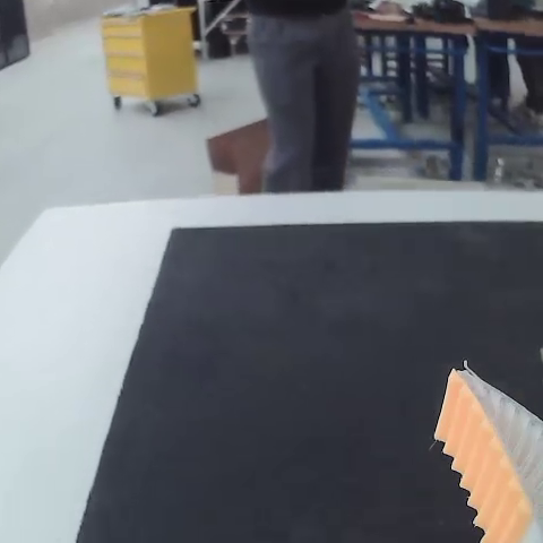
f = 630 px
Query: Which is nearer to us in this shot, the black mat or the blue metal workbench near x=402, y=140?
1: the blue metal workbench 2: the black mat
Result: 2: the black mat
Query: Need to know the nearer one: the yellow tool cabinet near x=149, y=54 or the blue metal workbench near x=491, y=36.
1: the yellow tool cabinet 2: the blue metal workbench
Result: 2: the blue metal workbench
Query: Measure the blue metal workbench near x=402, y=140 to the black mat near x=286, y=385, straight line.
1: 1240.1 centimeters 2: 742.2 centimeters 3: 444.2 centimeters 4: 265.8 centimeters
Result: 4: 265.8 centimeters
